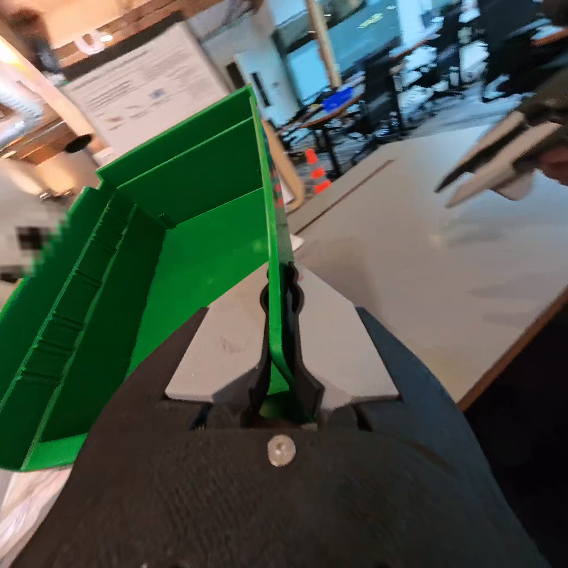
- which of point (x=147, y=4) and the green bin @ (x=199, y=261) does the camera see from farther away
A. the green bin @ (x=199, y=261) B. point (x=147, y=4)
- B. point (x=147, y=4)
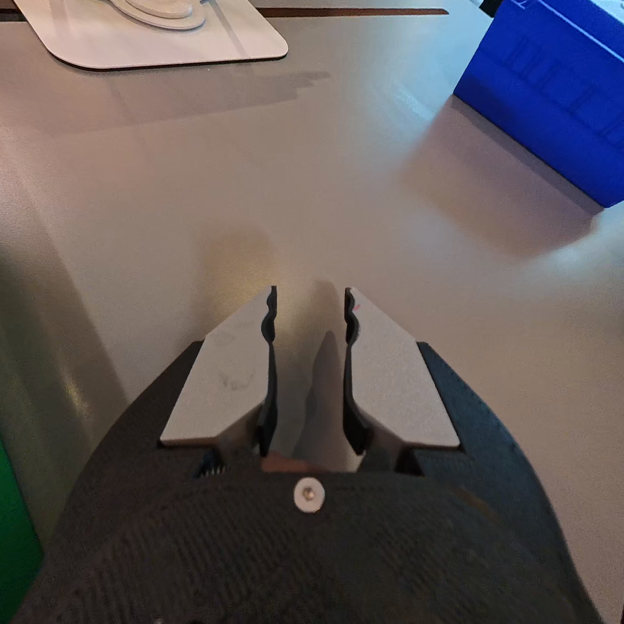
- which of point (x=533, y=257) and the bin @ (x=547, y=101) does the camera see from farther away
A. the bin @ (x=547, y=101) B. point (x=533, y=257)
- A. the bin @ (x=547, y=101)
